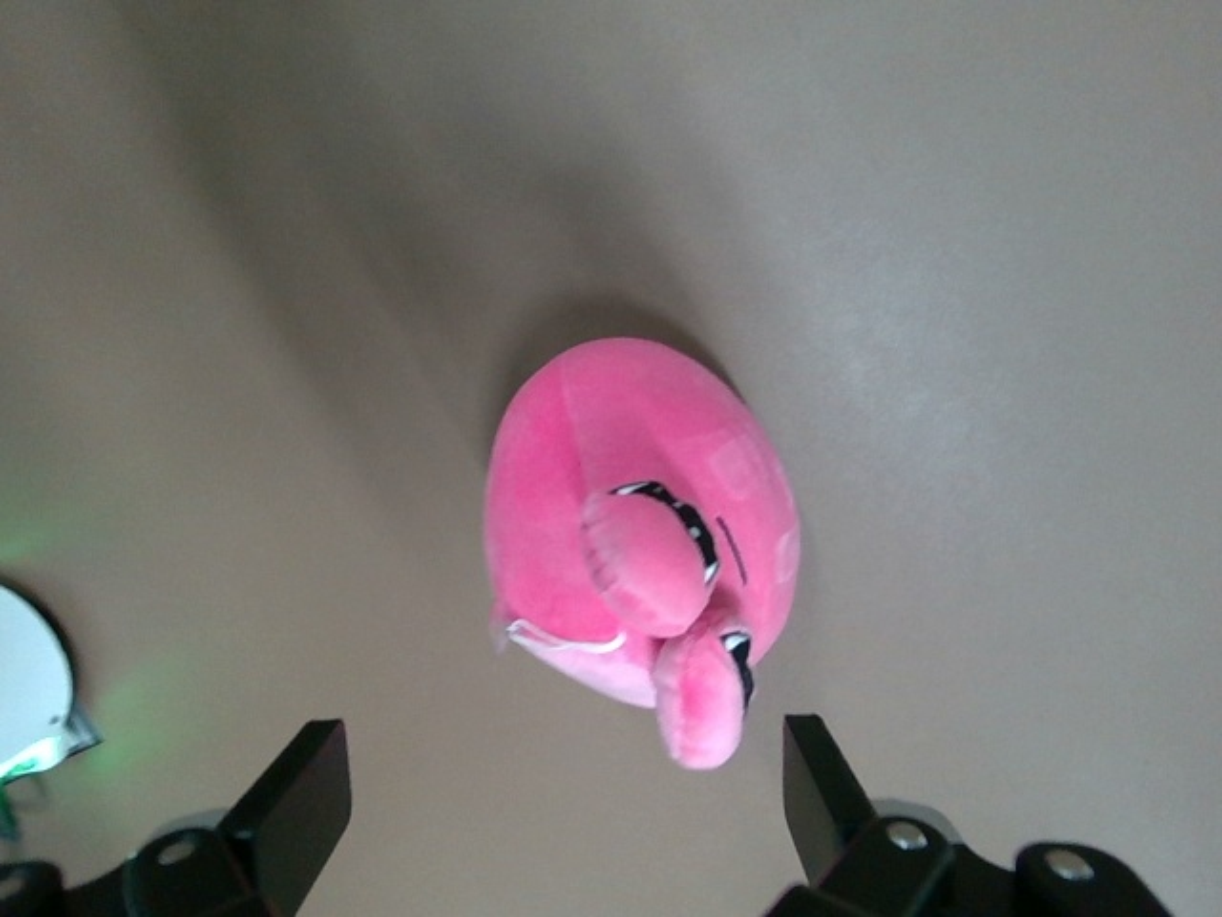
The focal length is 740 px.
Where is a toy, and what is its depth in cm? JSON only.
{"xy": [642, 535], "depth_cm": 25.0}
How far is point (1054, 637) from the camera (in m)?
0.419
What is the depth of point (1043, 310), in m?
0.377
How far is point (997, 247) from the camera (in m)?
0.374
